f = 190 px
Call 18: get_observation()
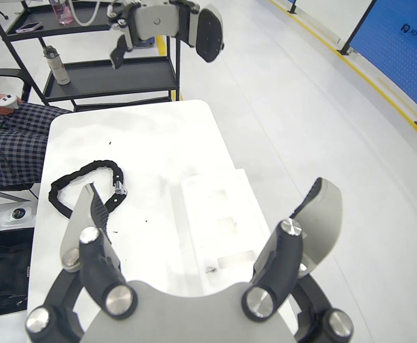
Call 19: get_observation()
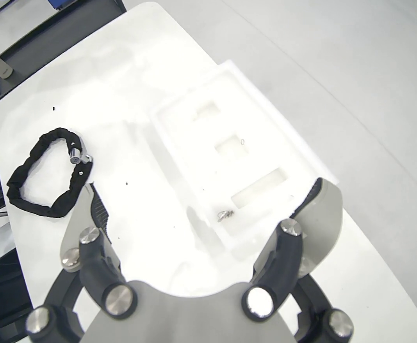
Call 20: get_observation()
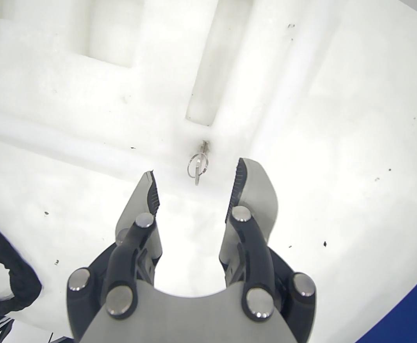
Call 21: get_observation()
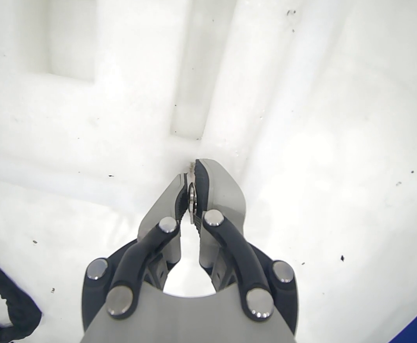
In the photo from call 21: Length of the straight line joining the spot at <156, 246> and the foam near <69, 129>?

Best guess: 10.9 cm.

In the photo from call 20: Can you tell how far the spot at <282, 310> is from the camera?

6.5 cm, roughly.

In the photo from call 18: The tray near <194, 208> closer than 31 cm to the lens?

nope

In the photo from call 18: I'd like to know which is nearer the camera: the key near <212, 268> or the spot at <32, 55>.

The key near <212, 268> is closer.

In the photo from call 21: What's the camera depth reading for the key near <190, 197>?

It's roughly 11.3 cm from the lens.

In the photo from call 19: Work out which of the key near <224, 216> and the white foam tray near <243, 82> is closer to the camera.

The key is nearer.

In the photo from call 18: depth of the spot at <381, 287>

It's 105.5 cm away.

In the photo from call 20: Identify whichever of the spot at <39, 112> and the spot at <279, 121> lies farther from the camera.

I'd go with the spot at <279, 121>.

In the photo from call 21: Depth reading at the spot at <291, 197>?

I'd estimate 17.7 cm.

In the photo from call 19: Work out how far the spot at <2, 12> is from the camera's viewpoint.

I'd say 191.9 cm.

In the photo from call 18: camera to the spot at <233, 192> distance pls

Estimated at 54.2 cm.

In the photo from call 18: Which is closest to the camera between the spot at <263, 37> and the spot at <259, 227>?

The spot at <259, 227>.

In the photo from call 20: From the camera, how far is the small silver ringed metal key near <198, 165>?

It's about 15.7 cm away.

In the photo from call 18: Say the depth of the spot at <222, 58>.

The spot at <222, 58> sits about 221.4 cm away.

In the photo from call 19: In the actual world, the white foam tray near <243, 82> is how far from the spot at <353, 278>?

Around 38.5 cm, point to point.

